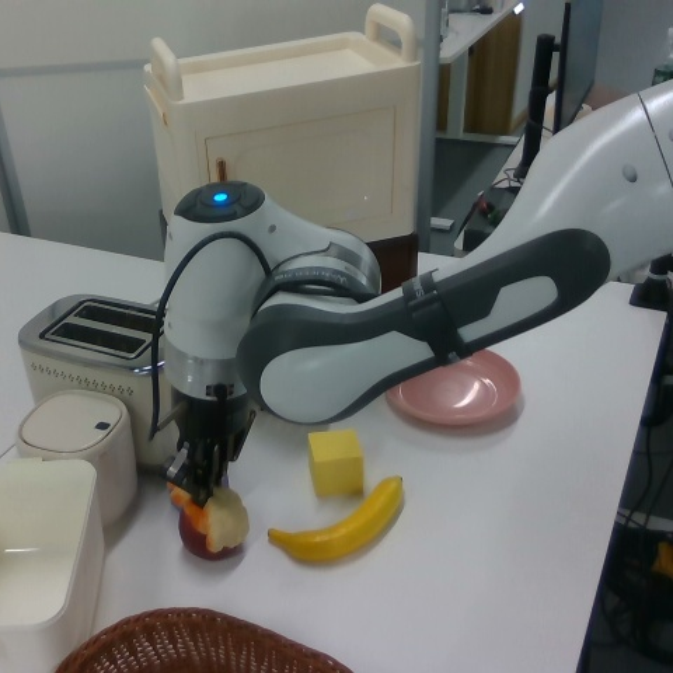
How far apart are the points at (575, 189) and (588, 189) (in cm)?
0.7
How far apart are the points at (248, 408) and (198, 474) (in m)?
0.107
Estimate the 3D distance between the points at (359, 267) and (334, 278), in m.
0.036
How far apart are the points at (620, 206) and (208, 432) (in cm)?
39.1
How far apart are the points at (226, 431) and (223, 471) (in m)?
0.100
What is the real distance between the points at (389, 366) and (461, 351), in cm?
5.0
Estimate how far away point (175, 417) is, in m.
0.787
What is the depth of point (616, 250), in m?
0.553
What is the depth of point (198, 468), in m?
0.836
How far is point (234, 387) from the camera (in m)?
0.736
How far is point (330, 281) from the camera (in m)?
0.632
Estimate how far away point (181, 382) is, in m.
0.739
